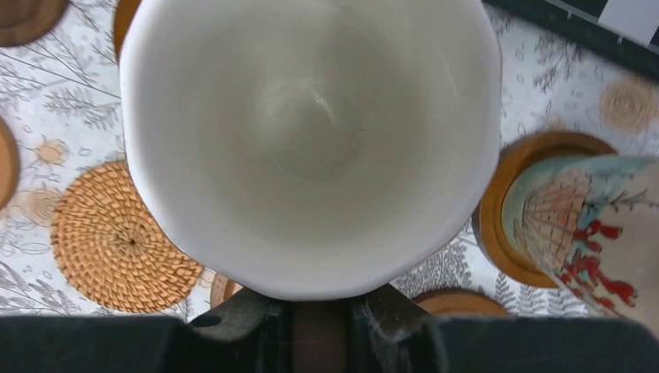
<question>Which is farther away in this picture, the spot at pixel x=282, y=197 or the spot at pixel x=41, y=150?
a: the spot at pixel x=282, y=197
b: the spot at pixel x=41, y=150</question>
<answer>b</answer>
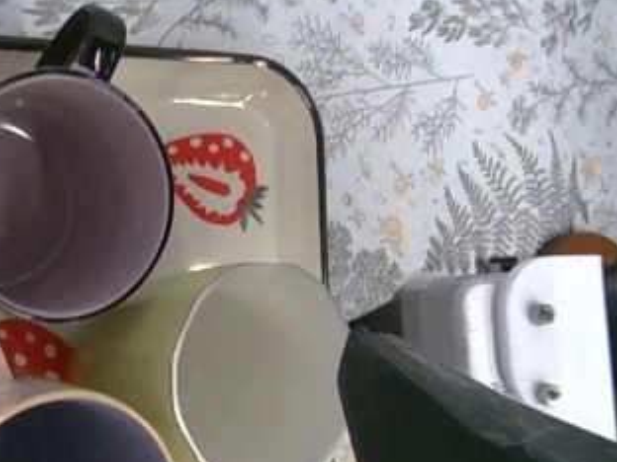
<question>Which is farther away in this picture, the spot at pixel x=532, y=81 or the spot at pixel x=309, y=380?
a: the spot at pixel x=532, y=81
b: the spot at pixel x=309, y=380</question>
<answer>a</answer>
